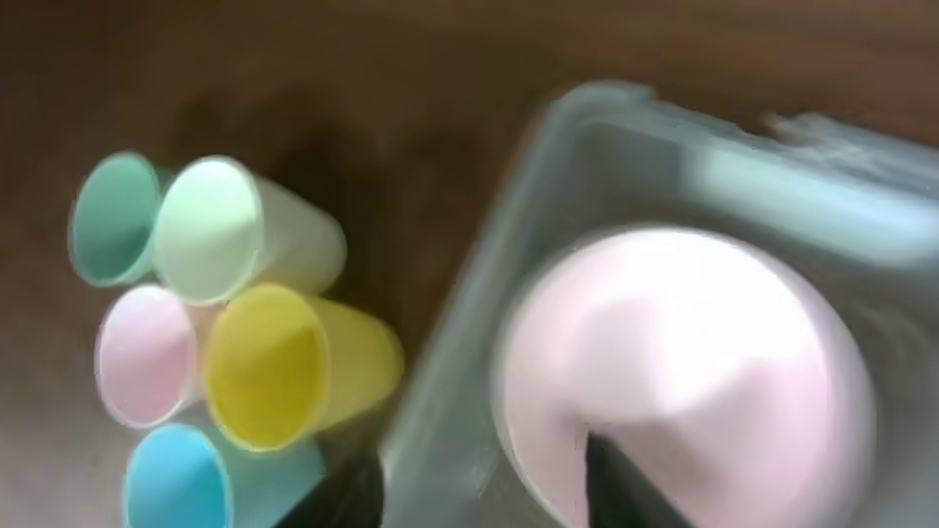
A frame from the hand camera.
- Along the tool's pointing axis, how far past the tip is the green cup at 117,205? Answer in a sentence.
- Moving straight along its axis, the tool tip reaches the level of the green cup at 117,205 after 9.4 in.
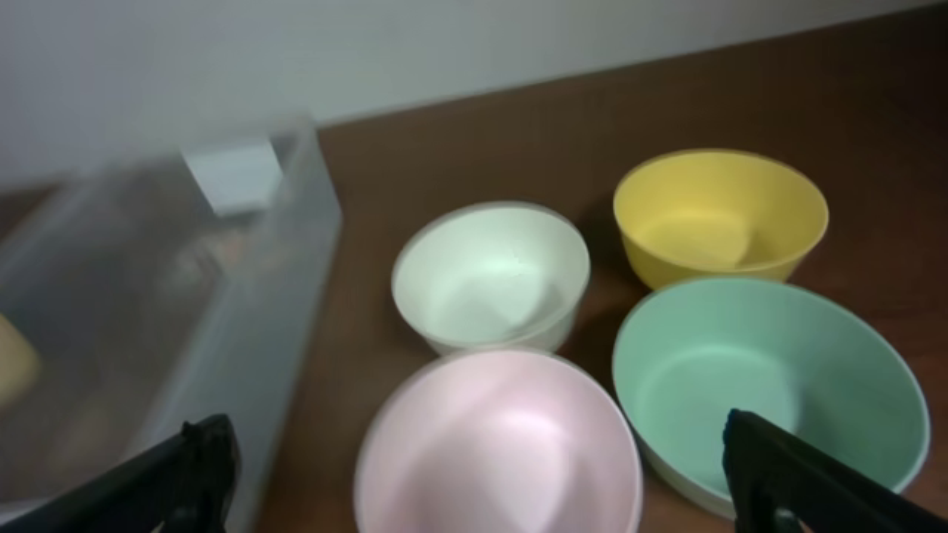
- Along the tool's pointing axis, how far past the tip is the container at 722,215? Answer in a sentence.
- Moving straight along its axis, the tool tip reaches the level of the container at 722,215 after 10.2 in.
